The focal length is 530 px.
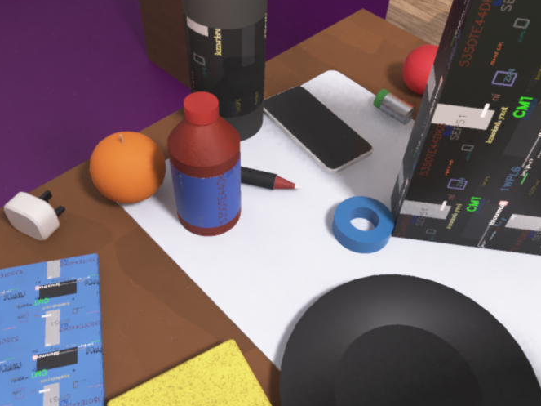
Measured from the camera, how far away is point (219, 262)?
0.541 meters

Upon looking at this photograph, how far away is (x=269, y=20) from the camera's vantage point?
2.308 meters

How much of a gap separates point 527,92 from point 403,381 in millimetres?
263

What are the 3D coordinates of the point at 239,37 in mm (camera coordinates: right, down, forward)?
(-31, -169, 546)

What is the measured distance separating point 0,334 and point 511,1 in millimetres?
488

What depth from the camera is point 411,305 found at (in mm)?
504

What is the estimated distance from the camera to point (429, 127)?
450mm

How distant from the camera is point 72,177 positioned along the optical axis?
61.2 centimetres

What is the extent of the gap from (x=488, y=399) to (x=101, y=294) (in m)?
0.364

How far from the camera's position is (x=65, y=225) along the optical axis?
0.568 metres

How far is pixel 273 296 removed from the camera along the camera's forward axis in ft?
1.696

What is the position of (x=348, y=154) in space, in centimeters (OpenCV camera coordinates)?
(9.4, -5.8, 63.7)

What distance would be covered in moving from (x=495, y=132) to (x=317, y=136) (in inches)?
9.89

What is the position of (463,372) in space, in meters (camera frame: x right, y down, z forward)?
(0.172, 0.151, 0.468)

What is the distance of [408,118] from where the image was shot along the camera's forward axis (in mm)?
680

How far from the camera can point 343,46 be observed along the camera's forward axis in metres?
0.805

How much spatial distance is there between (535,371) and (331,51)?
52.0 centimetres
